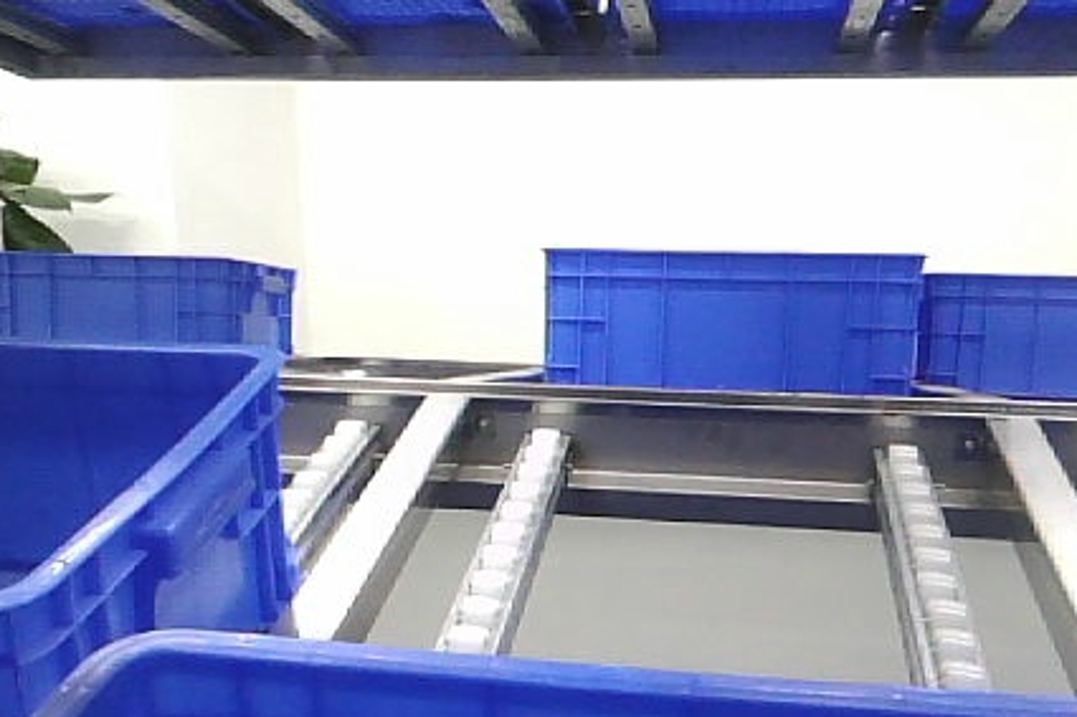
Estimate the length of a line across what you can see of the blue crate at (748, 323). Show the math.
True span ≈ 38.5 cm
Opposite edges: (549, 316), (916, 325)
Span in the image = √((916 - 549)² + (325 - 316)²) = 367 px
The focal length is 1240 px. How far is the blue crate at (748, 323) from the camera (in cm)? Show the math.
Distance = focal length · true span / span in the image = 1240 · 38.5 / 367 = 130.1 cm
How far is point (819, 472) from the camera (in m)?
1.02
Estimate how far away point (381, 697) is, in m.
0.43
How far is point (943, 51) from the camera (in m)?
1.69
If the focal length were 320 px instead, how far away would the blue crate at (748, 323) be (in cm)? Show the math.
Distance = focal length · true span / span in the image = 320 · 38.5 / 367 = 33.6 cm
